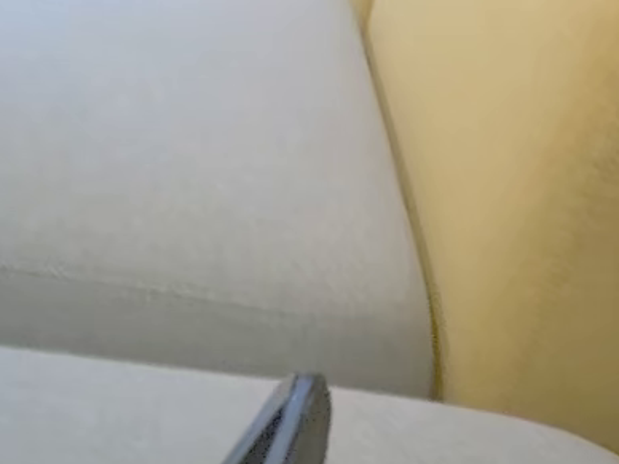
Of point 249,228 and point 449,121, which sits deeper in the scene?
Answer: point 449,121
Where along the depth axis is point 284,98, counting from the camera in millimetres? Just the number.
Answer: 762
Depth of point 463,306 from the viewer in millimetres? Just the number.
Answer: 543
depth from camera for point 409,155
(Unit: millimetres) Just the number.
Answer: 802
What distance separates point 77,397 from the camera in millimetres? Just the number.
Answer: 344
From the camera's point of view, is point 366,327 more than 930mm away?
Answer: no
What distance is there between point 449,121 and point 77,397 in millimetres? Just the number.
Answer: 433
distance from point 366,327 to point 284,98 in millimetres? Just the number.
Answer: 306
